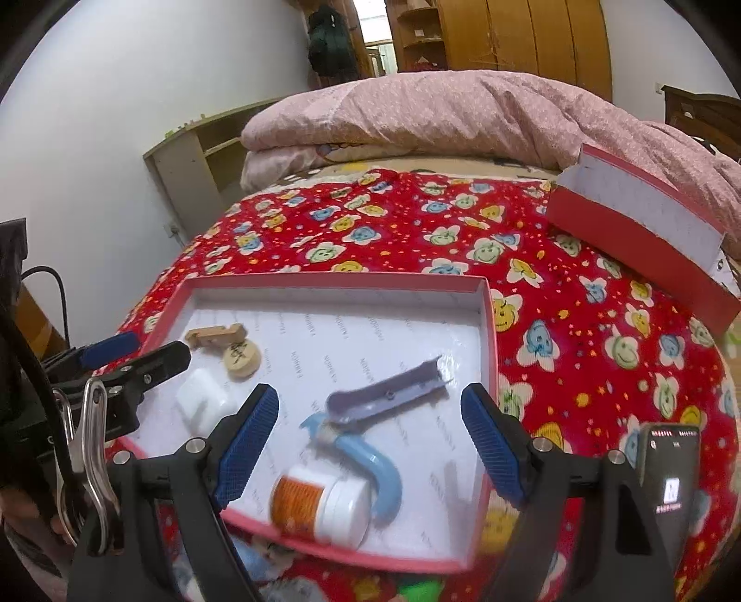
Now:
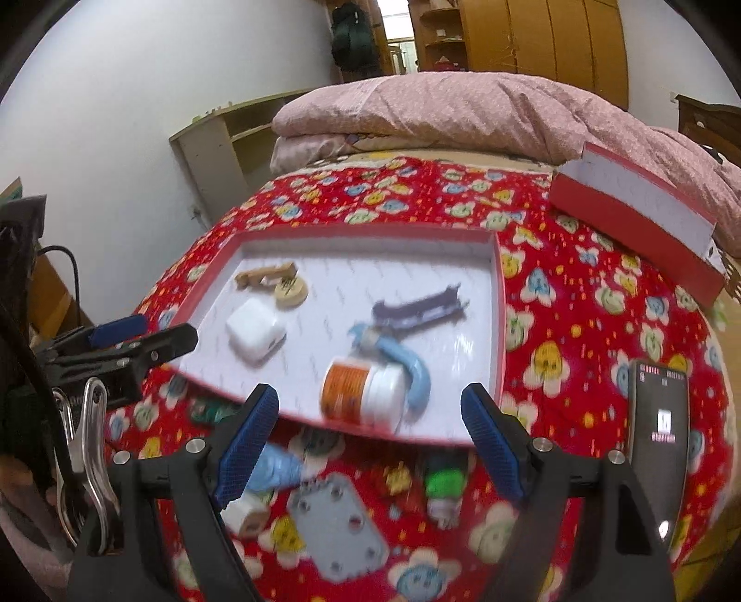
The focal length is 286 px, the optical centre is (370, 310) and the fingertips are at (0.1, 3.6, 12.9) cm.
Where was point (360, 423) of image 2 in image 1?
[316, 543]
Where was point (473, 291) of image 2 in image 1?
[458, 356]
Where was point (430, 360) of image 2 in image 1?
[402, 455]
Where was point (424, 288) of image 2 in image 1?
[397, 356]
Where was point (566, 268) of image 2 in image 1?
[571, 314]
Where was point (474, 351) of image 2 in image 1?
[458, 438]
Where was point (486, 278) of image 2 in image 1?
[473, 336]
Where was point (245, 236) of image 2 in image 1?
[196, 284]
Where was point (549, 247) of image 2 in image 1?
[550, 282]
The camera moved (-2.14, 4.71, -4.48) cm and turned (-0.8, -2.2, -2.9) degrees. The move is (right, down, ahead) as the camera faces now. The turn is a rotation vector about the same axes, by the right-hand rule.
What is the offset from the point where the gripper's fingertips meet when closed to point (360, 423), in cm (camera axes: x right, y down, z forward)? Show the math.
Match in image 1: (316, 543)
Lens distortion: too large to triangulate
Estimated depth ~ 14.9 cm
Right of the camera ~ -0.5 cm
Down from the camera ~ 6.2 cm
From the fingertips = (right, down, depth) - fingertips = (-0.5, 6.2, 14.9) - (0.1, 3.6, 12.9) = (-0.6, 2.6, 2.0) cm
Is that point where the fingertips would close? no
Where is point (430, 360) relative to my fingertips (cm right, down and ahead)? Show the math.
Match in image 1: (402, 455)
Lens distortion: too large to triangulate
Estimated depth ~ 19.6 cm
Right of the camera = (x - centre x) * depth / focal length = (430 - 370) * 19.6 / 286 = 4.1 cm
Down from the camera = (y - centre y) * depth / focal length = (360 - 310) * 19.6 / 286 = 3.4 cm
From the fingertips = (right, down, depth) - fingertips = (4.1, 3.4, 19.6) - (0.1, 3.6, 12.9) = (4.0, -0.2, 6.7) cm
Is that point where the fingertips would close? no
